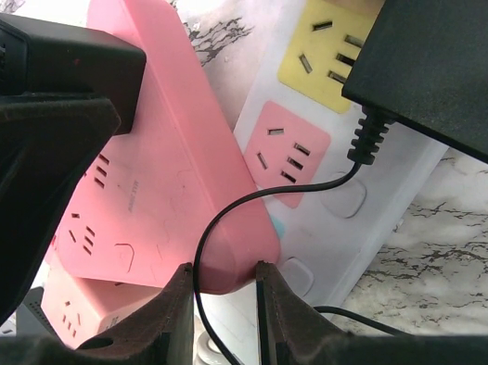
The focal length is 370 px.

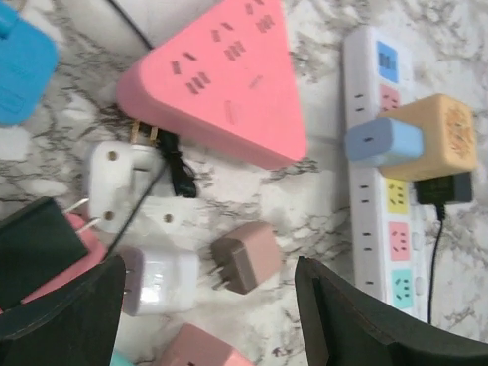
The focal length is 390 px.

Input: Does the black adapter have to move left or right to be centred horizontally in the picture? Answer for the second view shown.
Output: right
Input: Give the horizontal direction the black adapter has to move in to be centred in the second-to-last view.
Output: right
